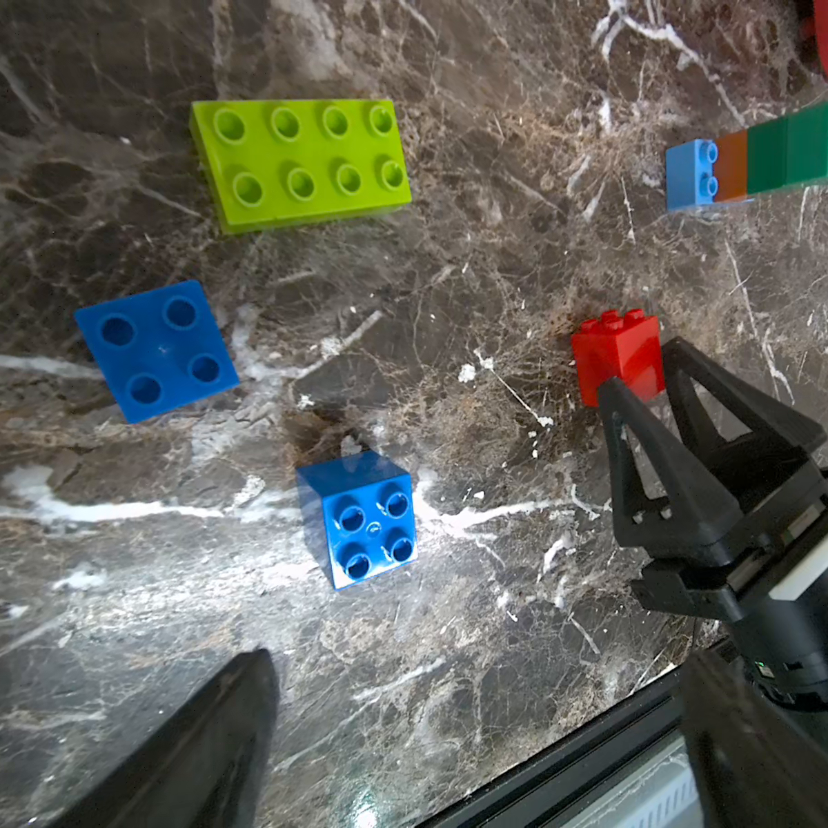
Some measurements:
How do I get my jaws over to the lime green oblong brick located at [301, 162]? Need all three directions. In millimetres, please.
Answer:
54mm left, then 88mm up, then 104mm forward
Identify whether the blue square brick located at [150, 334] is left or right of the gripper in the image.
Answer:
left
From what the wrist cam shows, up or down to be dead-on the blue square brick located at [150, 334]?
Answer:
up
